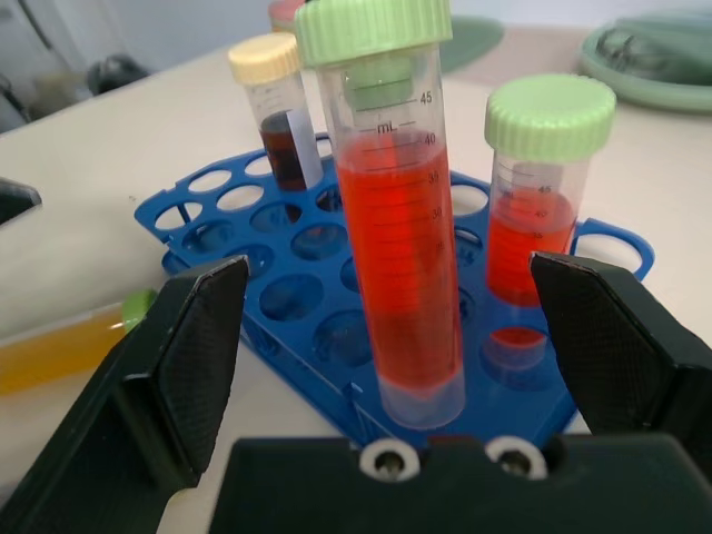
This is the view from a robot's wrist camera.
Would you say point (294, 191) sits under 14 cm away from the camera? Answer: No.
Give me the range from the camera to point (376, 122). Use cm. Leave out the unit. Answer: 9.0
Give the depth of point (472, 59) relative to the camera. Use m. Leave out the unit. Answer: 0.460
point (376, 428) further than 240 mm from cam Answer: No.
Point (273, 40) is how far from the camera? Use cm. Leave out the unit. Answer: 20.9
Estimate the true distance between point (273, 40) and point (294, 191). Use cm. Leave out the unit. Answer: 7.6
